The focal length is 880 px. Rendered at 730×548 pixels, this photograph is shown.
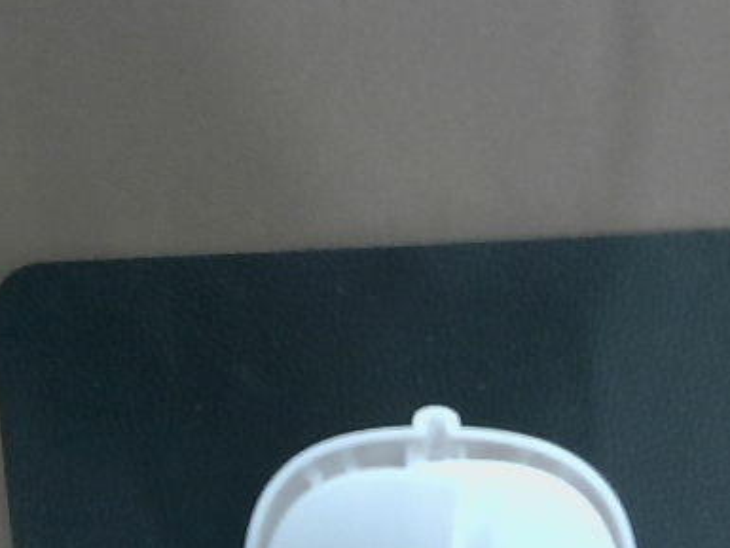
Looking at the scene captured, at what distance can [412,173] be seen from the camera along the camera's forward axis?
166 mm

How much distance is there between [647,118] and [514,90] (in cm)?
2.6

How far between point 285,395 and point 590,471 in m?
0.063

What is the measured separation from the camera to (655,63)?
0.163m

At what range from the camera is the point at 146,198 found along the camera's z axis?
0.167 meters

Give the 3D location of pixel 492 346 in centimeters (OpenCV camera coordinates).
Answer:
(2.5, 1.4, 17.2)

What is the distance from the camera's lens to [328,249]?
16.9cm

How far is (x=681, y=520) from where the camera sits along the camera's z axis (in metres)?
0.178

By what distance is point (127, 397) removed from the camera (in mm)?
173

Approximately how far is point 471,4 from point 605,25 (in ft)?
0.083

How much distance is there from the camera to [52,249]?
168 mm

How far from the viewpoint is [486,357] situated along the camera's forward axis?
172 mm

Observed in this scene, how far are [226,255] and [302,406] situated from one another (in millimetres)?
33

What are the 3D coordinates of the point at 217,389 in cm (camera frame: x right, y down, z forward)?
(-2.9, 2.3, 17.3)

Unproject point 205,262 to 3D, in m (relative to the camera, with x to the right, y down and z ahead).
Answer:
(-0.030, -0.002, 0.169)

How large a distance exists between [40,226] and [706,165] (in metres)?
0.127

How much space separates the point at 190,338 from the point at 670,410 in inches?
3.75

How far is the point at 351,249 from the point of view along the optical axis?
0.552 ft
